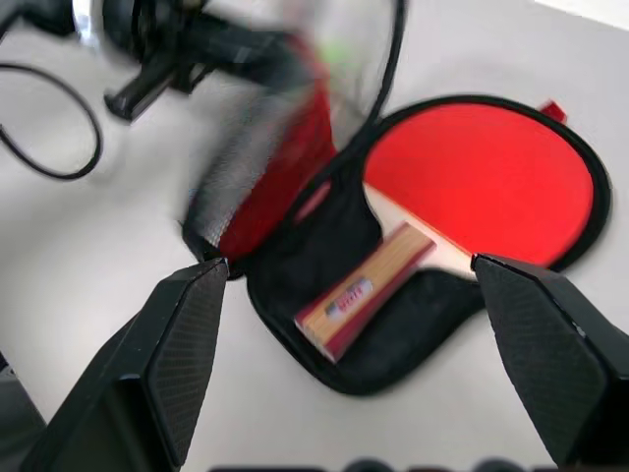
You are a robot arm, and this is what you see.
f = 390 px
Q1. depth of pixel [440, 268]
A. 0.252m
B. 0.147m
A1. A

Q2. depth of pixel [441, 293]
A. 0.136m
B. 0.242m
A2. B

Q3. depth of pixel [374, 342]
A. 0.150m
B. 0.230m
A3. B

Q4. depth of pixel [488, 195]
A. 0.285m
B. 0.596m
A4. A

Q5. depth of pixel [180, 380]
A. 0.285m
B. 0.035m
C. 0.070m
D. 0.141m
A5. C

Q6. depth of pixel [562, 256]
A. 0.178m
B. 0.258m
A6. B

